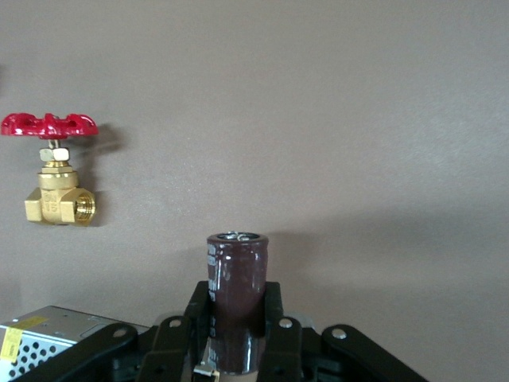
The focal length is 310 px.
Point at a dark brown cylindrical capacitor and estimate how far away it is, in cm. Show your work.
Position in the image: (237, 279)
Opposite edges: (211, 303), (264, 303)
Size in the image = 264 - 211 = 53 px
Physical size ≈ 2.4 cm
Distance = focal length × physical size / size in the image = 310 × 2.4 / 53 = 14.0 cm
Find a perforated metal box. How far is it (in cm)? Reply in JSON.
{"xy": [36, 339], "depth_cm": 17.8}
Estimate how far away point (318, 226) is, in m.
0.205
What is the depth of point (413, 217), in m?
0.200
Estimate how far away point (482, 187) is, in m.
0.198
